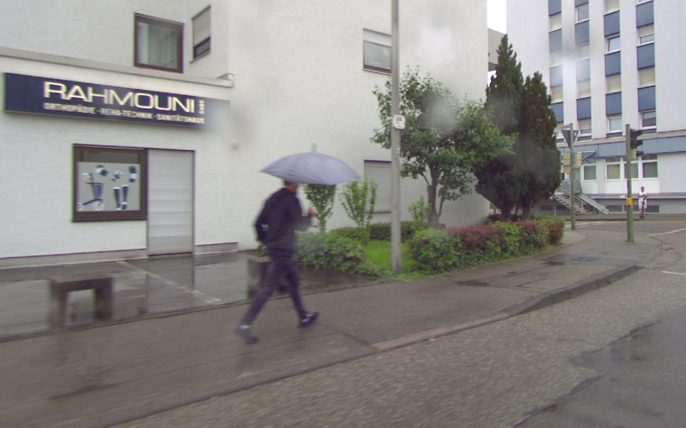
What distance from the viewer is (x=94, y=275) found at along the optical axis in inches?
372

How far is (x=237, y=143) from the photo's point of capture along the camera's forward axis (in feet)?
36.3

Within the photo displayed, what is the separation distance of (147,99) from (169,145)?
0.98 meters

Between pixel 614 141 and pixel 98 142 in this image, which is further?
pixel 614 141

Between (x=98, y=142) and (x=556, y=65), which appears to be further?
(x=556, y=65)

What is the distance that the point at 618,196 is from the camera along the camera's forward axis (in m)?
35.2

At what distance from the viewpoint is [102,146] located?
9.56 meters

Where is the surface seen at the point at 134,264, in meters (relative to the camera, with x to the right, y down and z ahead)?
(-3.94, 0.91, 9.88)

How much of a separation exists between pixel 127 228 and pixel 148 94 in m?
2.48

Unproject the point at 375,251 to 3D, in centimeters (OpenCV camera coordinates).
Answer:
(65, 69, 1002)

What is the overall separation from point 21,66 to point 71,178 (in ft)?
6.47

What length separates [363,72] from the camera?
1323 cm

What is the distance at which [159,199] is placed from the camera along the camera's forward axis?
10.2 meters

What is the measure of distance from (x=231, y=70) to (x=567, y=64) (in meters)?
34.1

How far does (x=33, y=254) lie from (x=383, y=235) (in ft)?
23.1

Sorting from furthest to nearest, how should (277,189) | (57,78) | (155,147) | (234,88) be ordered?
(234,88), (155,147), (57,78), (277,189)

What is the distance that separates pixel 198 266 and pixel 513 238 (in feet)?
21.1

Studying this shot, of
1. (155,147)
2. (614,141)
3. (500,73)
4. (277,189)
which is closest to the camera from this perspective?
(277,189)

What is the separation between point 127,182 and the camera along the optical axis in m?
9.87

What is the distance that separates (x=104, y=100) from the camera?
9.29 m

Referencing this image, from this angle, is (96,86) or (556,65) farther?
(556,65)

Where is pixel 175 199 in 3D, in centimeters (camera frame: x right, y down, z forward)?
(-339, -28, 1044)

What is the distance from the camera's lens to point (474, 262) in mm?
9180
